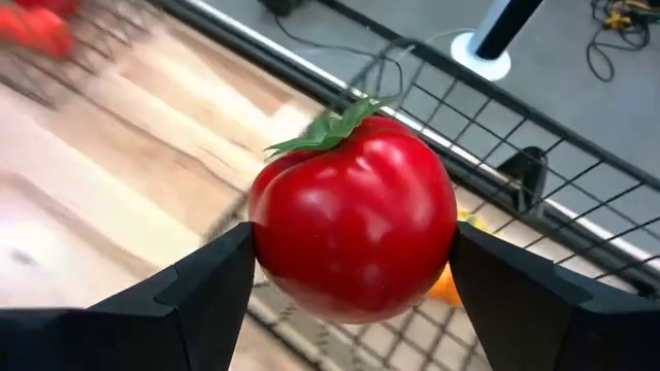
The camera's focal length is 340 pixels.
> How far away from the viewer does the red tomato at (355,215) sit?
[a] 8.6 centimetres [b] 18.8 centimetres [c] 1.8 centimetres [d] 3.9 centimetres
[a]
> How far away from the viewer does the spot at (110,63) sit?
[a] 21.3 centimetres [b] 35.9 centimetres [c] 60.6 centimetres [d] 102.2 centimetres
[b]
> How far away from the viewer does the spot at (561,277) sit?
[a] 11.9 centimetres [b] 6.8 centimetres
[b]
> How far away from the viewer does the spot at (111,193) sit?
[a] 3.2 centimetres [b] 30.2 centimetres [c] 6.8 centimetres [d] 14.3 centimetres
[b]
> How far away from the viewer does the spot at (130,110) sit?
[a] 18.9 centimetres [b] 33.9 centimetres [c] 10.6 centimetres
[b]
> How far away from the viewer does the spot at (621,126) sit?
[a] 155.3 centimetres [b] 76.3 centimetres [c] 643.2 centimetres [d] 316.0 centimetres
[a]
> the depth at the spot at (603,308)?
[a] 8.1 centimetres [b] 3.9 centimetres [c] 5.7 centimetres [d] 2.7 centimetres
[c]
